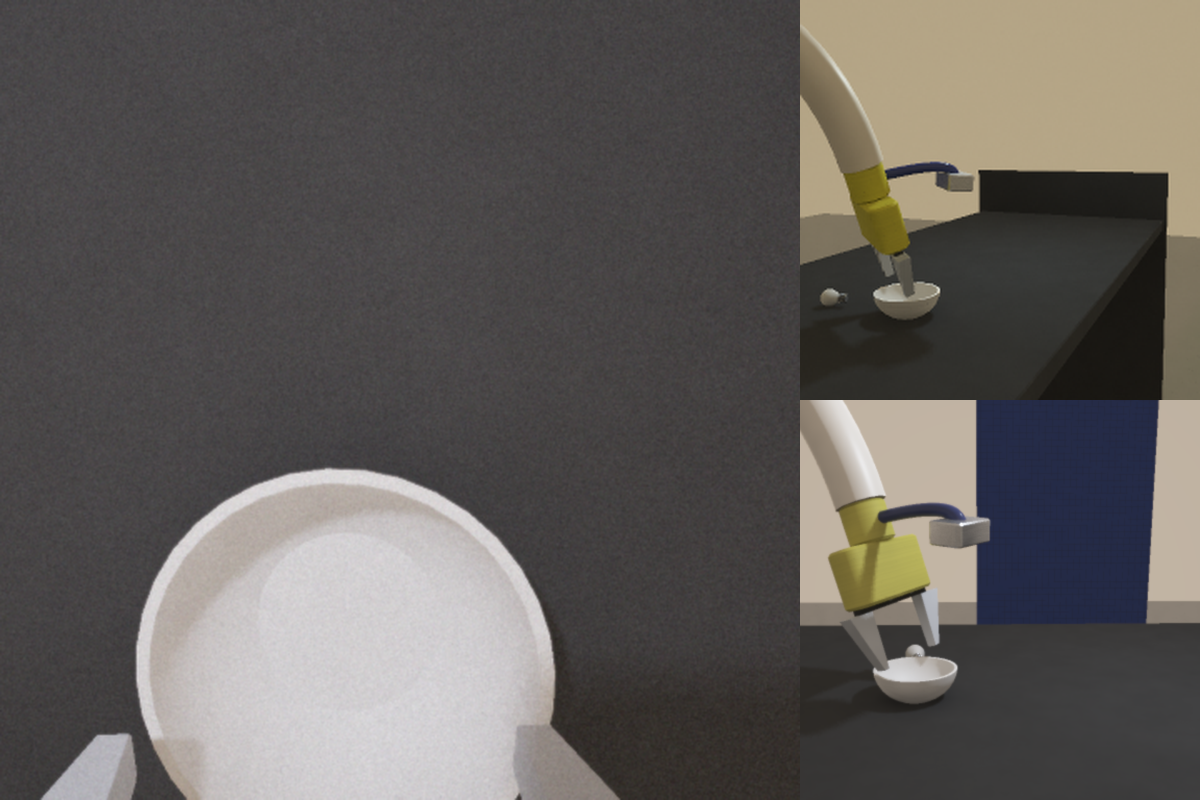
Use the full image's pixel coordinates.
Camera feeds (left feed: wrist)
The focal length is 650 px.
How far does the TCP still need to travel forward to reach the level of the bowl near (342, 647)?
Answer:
40 millimeters.
